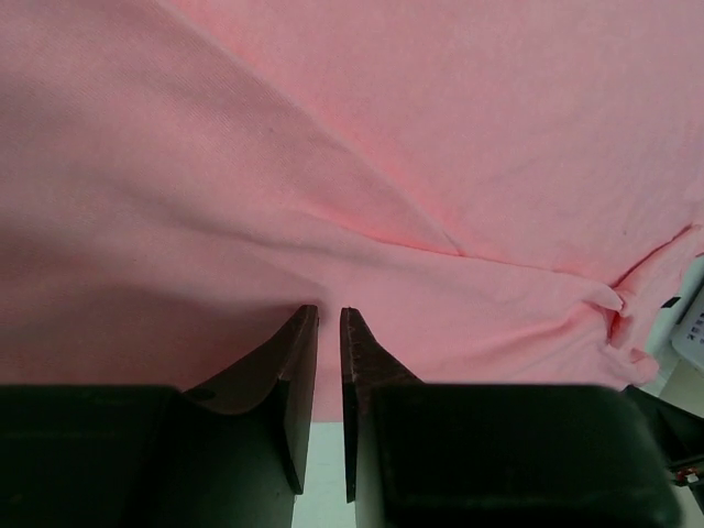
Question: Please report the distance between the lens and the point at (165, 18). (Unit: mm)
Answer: The z-distance from the camera to the point at (165, 18) is 97 mm.

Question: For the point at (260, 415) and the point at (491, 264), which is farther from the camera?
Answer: Given the point at (260, 415) and the point at (491, 264), the farther one from the lens is the point at (491, 264).

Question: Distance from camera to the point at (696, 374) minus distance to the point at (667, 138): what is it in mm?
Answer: Relative to the camera, the point at (696, 374) is deeper than the point at (667, 138) by 382 mm.

